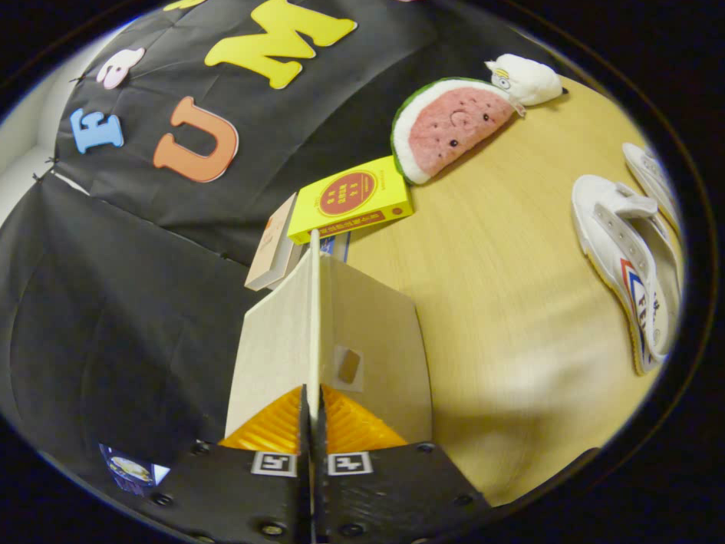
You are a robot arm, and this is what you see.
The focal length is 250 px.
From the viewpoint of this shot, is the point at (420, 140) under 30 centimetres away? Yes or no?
no
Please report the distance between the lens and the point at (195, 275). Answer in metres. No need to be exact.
0.81 metres
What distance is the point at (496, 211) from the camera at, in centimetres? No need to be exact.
32 centimetres
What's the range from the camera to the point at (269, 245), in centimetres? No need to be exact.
60 centimetres
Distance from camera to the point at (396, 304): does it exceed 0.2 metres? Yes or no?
yes
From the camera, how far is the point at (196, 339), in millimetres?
734 millimetres
